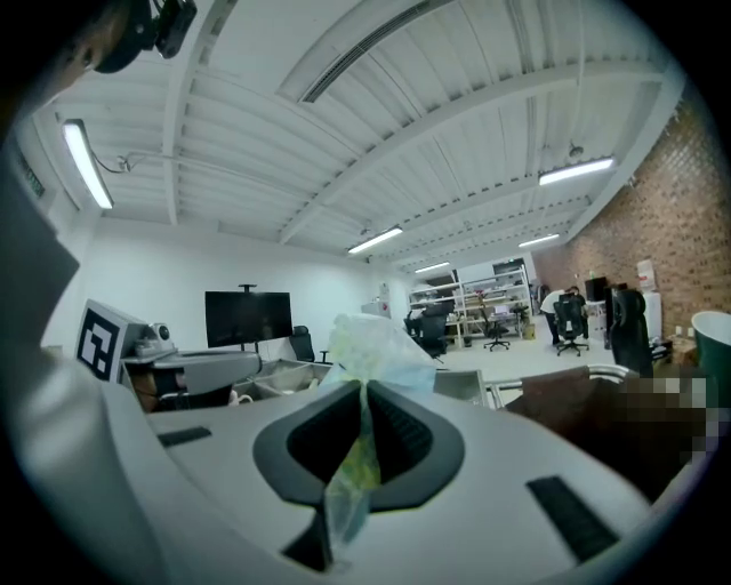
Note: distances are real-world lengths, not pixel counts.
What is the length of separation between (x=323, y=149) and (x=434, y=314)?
2930 millimetres

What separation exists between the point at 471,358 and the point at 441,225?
2.819 meters

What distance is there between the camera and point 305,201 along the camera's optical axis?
2.228 metres

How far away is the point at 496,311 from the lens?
3.796 metres

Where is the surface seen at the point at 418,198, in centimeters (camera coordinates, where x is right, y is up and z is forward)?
(82.1, 148.1, 241.6)

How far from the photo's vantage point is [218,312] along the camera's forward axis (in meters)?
1.907

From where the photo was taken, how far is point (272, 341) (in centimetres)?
265.9

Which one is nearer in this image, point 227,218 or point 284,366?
point 284,366

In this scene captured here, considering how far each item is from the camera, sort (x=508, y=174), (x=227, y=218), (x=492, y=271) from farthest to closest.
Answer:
(x=492, y=271), (x=227, y=218), (x=508, y=174)

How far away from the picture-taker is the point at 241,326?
2.108 meters

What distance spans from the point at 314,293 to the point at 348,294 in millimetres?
844

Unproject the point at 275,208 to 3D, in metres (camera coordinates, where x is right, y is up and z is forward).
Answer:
(-1.334, 1.264, 2.242)

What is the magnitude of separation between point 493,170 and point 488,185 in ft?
1.123

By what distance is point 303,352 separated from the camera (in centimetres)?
292.1

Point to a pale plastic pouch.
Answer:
(371, 341)

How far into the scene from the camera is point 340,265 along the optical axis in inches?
155.04

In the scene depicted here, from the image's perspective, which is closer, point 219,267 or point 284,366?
point 284,366

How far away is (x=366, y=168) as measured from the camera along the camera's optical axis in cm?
158.5
